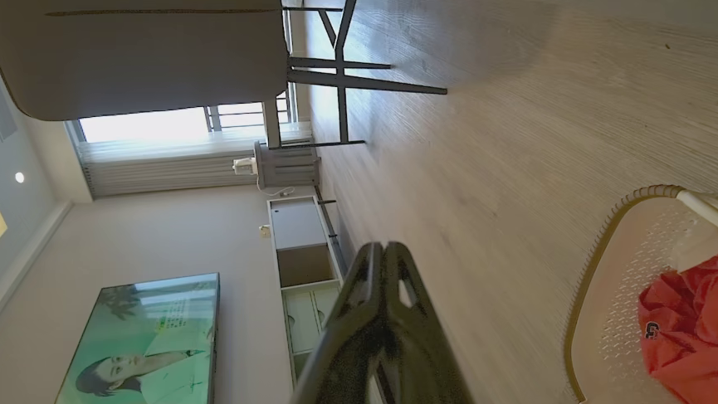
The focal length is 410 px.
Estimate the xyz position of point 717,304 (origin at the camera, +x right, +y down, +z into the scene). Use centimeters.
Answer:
(35.1, 10.1, 37.8)

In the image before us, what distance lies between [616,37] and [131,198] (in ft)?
15.248

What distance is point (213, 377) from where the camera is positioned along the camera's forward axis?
2375mm

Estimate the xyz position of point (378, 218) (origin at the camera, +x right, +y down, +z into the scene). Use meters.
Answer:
(0.098, 0.084, 2.056)

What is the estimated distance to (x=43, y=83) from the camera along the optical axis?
2.625ft

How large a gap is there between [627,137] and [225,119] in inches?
169.51

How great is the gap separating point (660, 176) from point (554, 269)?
290mm

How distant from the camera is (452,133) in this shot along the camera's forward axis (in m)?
1.098

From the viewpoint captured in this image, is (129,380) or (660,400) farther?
(129,380)

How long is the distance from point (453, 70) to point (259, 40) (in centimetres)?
48.9

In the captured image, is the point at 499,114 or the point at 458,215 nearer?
the point at 499,114

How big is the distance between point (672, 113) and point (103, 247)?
159.43 inches

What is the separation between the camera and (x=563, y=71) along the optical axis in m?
0.652

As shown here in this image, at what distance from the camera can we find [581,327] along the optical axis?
466 millimetres

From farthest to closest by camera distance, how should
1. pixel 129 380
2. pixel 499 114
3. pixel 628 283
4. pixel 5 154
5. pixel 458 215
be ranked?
pixel 5 154 → pixel 129 380 → pixel 458 215 → pixel 499 114 → pixel 628 283

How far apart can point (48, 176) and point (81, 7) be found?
4072 mm

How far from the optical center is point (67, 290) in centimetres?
312.5

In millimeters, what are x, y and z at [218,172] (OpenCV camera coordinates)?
(-1472, -307, 4373)

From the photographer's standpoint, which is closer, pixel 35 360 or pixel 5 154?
pixel 35 360

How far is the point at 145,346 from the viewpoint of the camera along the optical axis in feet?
8.425

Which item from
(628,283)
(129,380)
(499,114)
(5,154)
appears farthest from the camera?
(5,154)

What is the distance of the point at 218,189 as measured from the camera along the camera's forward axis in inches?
175.09

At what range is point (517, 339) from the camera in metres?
0.899
